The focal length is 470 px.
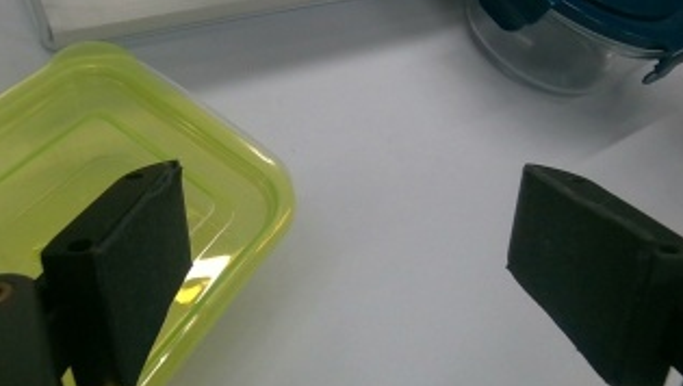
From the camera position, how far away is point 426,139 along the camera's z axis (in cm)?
27.4

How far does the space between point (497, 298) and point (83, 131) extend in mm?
198

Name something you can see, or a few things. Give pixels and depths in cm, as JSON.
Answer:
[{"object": "round container", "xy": [584, 11], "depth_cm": 26.0}, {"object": "yellow-green lid", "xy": [63, 194], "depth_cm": 19.6}]

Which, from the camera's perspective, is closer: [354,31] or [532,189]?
[532,189]

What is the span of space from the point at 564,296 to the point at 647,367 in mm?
18

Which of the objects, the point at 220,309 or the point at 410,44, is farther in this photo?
the point at 410,44

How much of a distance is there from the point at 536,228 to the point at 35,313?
0.092m

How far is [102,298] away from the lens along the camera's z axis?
7.0cm

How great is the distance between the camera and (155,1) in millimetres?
249

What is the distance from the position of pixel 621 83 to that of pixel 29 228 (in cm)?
38.9

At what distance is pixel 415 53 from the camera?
31.0 centimetres

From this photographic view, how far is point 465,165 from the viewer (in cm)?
27.3

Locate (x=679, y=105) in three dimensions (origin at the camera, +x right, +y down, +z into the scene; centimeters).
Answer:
(25.4, -6.6, 36.5)

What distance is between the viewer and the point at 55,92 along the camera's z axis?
0.169 meters

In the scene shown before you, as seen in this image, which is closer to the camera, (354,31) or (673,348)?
(673,348)

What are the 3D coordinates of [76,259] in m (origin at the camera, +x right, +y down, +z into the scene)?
(-0.040, 0.010, 0.068)

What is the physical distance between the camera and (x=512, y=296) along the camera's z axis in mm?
238

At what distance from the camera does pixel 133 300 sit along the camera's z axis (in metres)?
0.079
